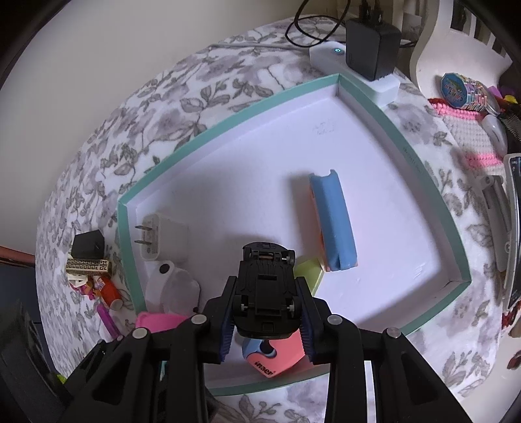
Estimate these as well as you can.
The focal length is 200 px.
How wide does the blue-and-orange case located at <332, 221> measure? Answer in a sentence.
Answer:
That'd be about 20 millimetres.
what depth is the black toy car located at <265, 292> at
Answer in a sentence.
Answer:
The camera is 102 millimetres from the black toy car located at <265, 292>.
